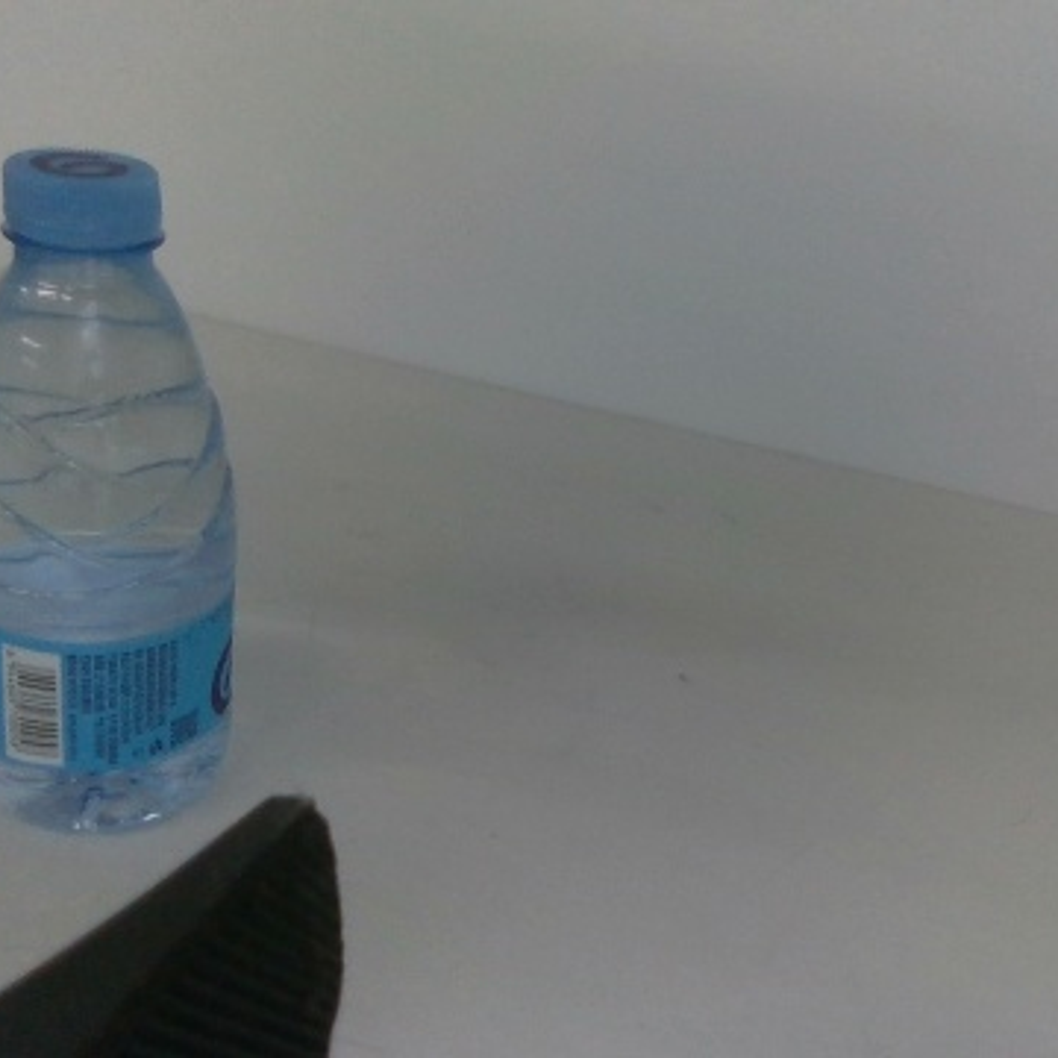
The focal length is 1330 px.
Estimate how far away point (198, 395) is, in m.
0.317
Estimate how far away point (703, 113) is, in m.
0.592
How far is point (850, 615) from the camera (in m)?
0.523
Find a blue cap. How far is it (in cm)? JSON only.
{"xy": [80, 192], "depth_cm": 28.3}
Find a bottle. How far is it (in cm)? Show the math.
Pixel: (86, 454)
Endpoints: (89, 154), (89, 830)
Span in pixels = 830 - 154 = 676 px
Physical span ≈ 16.6 cm
Distance = focal length × physical span / span in pixels = 1330 × 16.6 / 676 = 32.7 cm
